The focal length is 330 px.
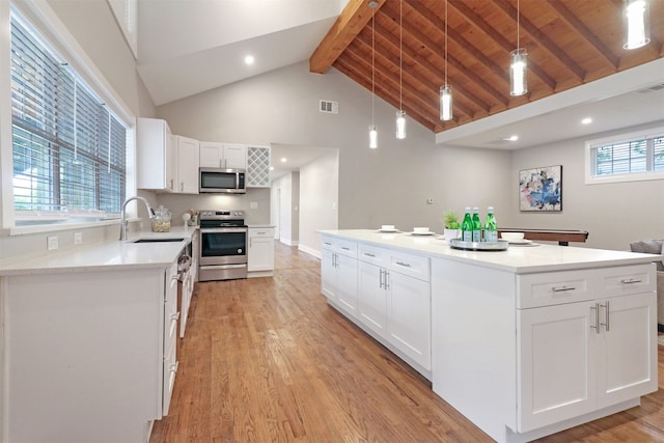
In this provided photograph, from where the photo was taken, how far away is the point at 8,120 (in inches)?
56.6

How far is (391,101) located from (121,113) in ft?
16.1

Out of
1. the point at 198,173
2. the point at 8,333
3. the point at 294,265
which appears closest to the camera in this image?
the point at 8,333

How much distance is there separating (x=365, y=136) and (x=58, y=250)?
5.55 m

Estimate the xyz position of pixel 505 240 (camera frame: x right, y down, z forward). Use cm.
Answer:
(115, 12, 218)

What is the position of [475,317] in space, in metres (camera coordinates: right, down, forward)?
(0.74, 0.50, 1.70)

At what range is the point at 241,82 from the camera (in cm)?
566

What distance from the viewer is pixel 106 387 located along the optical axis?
149 cm

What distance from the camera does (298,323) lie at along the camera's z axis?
3.27 m

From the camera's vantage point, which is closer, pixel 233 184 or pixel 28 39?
pixel 28 39

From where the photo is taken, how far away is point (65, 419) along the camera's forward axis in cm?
145

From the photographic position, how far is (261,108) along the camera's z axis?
578 cm

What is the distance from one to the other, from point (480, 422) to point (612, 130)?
6343 mm

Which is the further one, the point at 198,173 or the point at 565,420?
the point at 198,173

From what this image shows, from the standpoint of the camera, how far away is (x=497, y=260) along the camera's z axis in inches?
63.2

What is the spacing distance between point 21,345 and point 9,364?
0.08 metres

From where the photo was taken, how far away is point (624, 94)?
405 centimetres

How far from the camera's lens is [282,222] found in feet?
37.2

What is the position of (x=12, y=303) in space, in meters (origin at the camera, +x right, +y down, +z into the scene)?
(-1.33, 0.34, 1.37)

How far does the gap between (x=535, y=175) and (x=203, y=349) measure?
7.38m

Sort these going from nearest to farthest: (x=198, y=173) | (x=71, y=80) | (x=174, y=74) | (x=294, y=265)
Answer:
1. (x=71, y=80)
2. (x=174, y=74)
3. (x=198, y=173)
4. (x=294, y=265)

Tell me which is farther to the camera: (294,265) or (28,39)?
(294,265)

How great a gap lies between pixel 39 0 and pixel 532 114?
18.5 feet
